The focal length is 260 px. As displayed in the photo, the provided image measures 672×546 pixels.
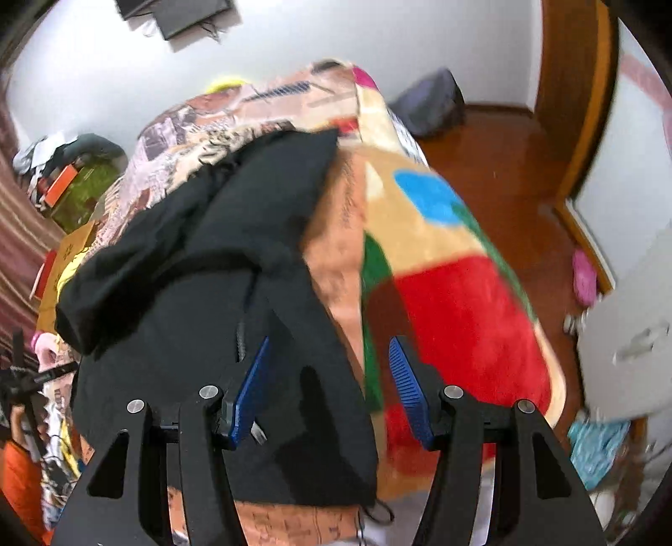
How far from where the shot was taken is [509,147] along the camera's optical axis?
1.050 metres

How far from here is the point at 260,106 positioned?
0.568 m

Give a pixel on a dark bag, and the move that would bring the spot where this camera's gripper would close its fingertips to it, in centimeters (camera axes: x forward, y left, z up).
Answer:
[432,100], offset (89.4, -54.1, 95.6)

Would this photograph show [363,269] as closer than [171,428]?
No

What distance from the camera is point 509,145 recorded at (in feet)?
3.462

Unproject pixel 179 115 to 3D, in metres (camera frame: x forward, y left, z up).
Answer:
(0.586, 0.460, 0.507)

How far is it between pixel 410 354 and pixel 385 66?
5.292ft

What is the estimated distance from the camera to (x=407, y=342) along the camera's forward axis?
0.351 feet

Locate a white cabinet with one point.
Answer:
(630, 315)

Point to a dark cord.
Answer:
[241, 331]

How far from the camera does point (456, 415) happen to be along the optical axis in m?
0.063

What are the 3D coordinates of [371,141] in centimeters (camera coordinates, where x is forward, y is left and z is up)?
(46.3, -8.9, 27.6)

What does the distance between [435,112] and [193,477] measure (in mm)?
1482

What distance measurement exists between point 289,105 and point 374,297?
2.017 feet

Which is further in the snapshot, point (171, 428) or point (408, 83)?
point (408, 83)

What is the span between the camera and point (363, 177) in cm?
28.2

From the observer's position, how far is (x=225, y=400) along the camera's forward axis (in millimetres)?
70

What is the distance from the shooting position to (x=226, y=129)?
566 millimetres

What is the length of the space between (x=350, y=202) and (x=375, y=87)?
0.592 metres

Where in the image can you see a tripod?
[21, 378]

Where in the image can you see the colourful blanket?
(454, 303)

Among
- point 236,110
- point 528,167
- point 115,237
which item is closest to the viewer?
point 115,237

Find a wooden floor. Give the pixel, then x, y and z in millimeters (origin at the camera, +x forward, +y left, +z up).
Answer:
(504, 167), at (974, -871, 549)
